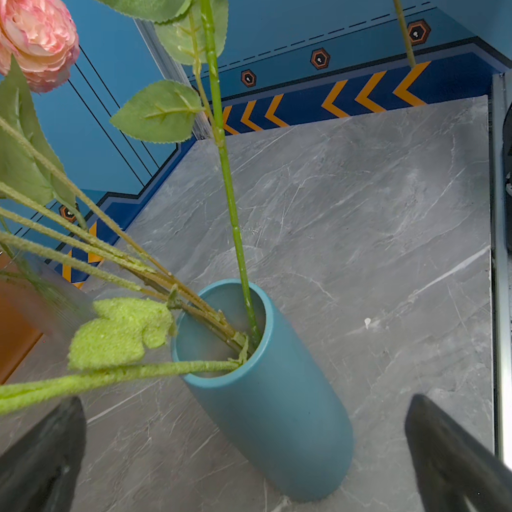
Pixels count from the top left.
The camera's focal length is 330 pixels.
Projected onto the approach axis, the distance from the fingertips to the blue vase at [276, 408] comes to 0.08 metres.
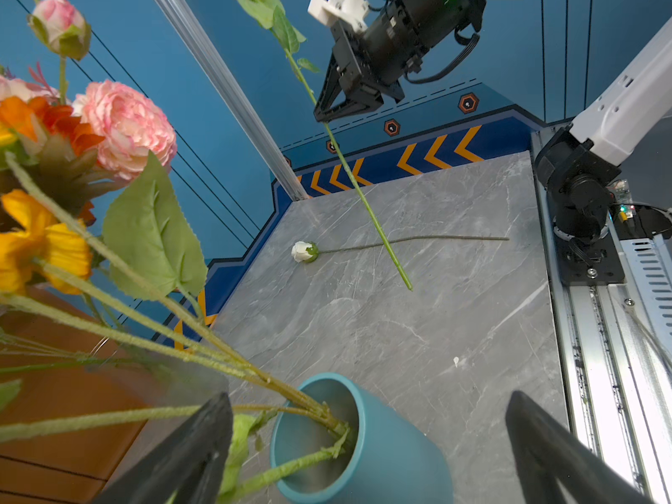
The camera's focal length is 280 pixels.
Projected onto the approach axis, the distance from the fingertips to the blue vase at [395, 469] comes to 0.05 metres.
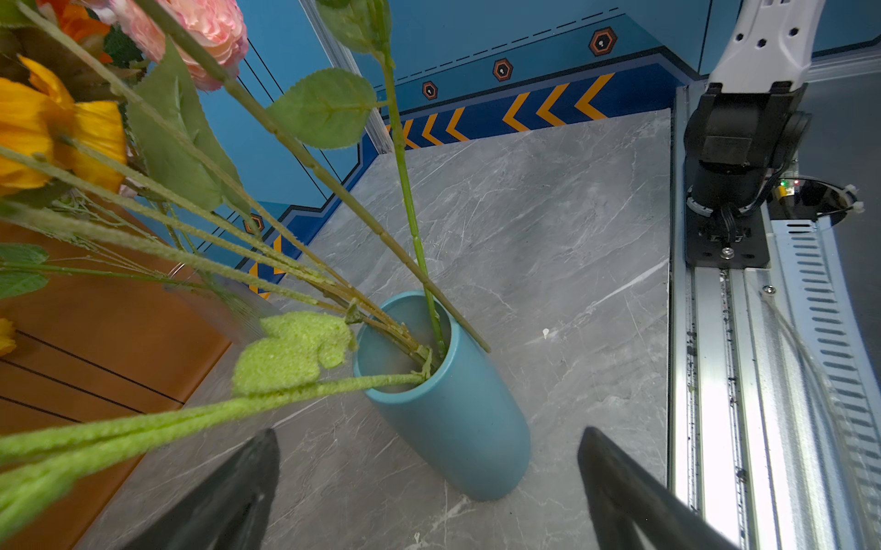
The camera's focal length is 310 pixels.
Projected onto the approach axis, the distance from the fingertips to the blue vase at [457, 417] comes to 0.07 metres.
